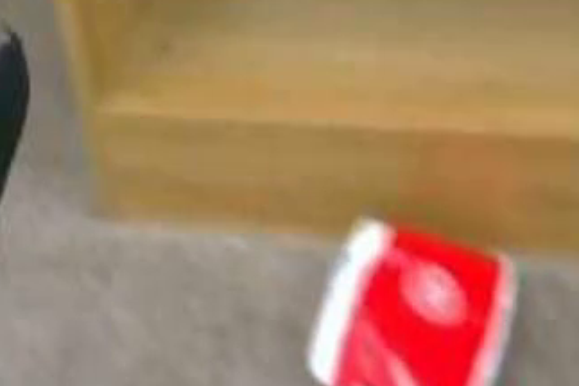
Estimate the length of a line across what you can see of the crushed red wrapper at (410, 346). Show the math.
Real size: about 12.7 cm
Edge pixels: (315, 318), (499, 373)
Size in the image = sqrt((499 - 315)^2 + (373 - 318)^2) = 192 px
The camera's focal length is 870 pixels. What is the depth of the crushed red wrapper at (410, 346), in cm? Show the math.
Depth = focal length * real size / size in the image = 870 * 12.7 / 192 = 57.5 cm
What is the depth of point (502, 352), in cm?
63.0
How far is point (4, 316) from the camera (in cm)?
69.1
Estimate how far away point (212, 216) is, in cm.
73.3
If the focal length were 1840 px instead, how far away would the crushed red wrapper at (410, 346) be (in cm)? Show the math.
Depth = focal length * real size / size in the image = 1840 * 12.7 / 192 = 121.7 cm
